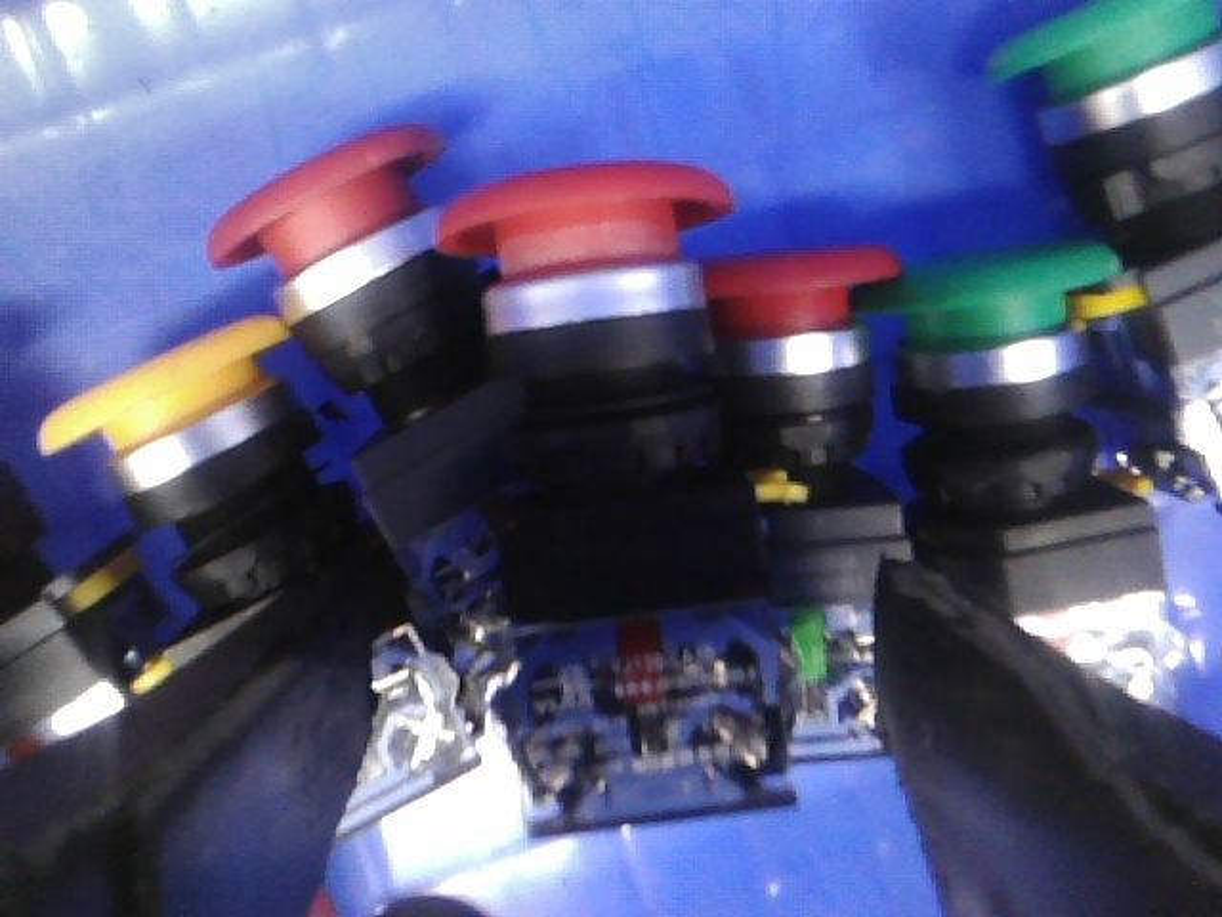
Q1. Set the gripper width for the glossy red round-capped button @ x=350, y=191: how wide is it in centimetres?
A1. 1.2 cm

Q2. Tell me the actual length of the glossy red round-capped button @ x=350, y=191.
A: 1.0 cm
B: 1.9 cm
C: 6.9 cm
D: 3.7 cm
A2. D

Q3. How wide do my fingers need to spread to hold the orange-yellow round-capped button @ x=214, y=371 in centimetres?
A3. 1.0 cm

